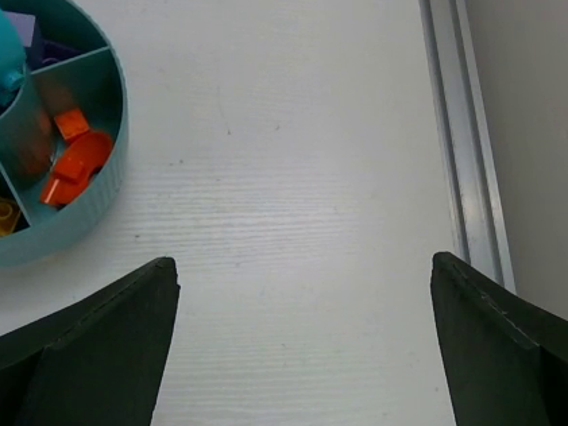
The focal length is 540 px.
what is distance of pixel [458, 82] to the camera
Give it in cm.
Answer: 48.0 cm
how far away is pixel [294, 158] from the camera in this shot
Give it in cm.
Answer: 40.2 cm
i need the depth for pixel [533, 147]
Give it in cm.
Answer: 44.3 cm
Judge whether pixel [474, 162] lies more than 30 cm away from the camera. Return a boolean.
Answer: true
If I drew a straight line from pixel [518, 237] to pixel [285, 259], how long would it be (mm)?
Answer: 213 mm
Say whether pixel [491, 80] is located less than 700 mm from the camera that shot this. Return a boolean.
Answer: true
